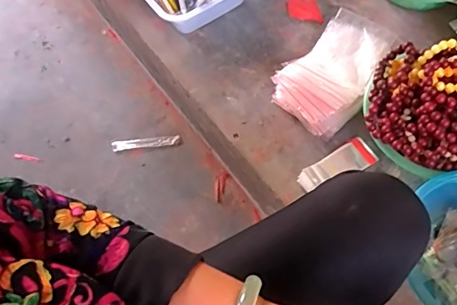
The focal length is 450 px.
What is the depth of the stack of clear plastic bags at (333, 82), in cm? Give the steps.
Opposite edges: (384, 27), (295, 117)
Physical span ≈ 23.0 cm
Apparent span = √((384 − 295)² + (117 − 27)²) = 127 px
Depth = focal length × physical span / apparent span = 450 × 23.0 / 127 = 81.5 cm
